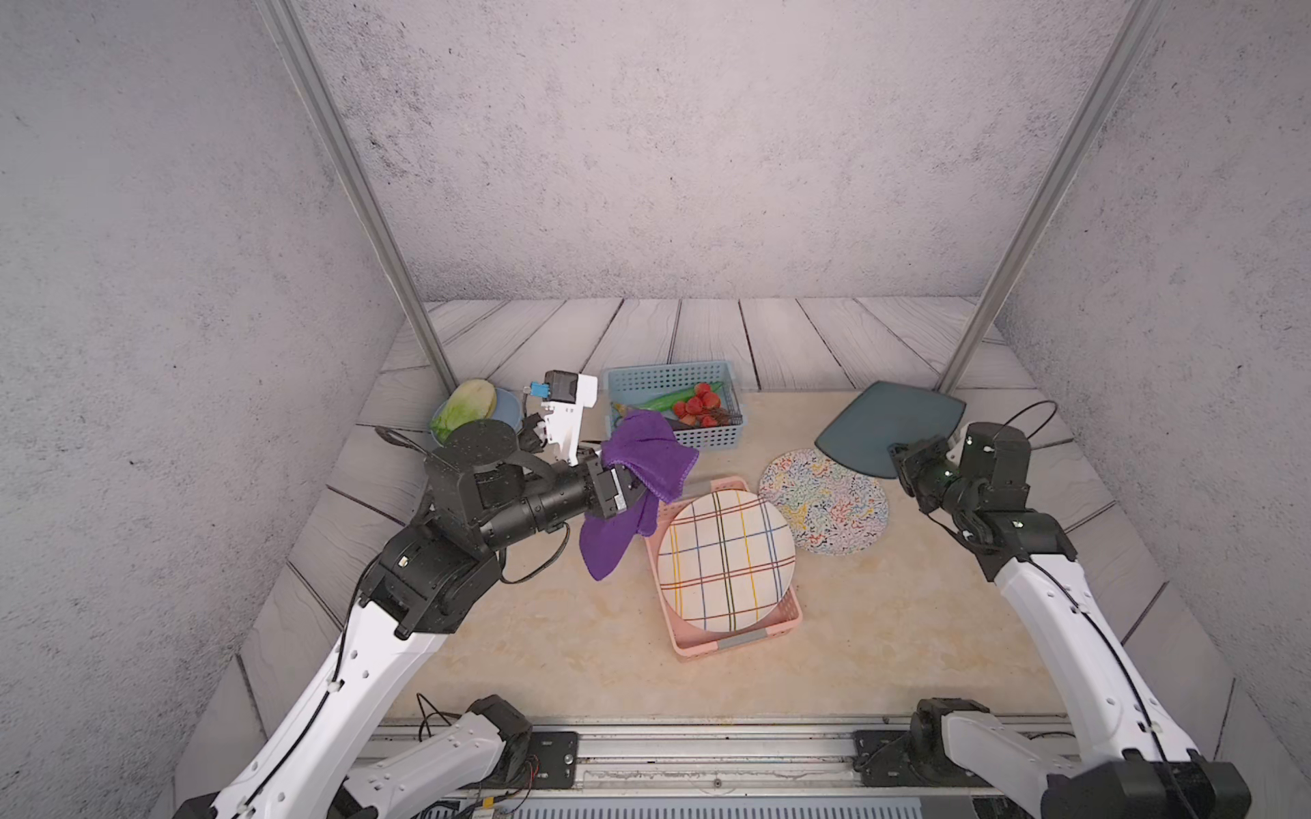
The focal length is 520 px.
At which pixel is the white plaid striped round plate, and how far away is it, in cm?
(726, 561), 90.5 cm
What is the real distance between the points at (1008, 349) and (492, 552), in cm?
105.5
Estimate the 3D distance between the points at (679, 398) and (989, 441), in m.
0.72
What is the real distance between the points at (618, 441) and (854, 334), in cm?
83.3
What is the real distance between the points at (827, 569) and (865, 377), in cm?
52.0
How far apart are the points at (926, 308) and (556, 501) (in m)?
0.95
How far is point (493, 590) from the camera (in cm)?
44.3
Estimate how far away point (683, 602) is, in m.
0.90
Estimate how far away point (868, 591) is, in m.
0.92
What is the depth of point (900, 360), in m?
1.21
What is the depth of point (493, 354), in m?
1.19
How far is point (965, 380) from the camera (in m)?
1.19
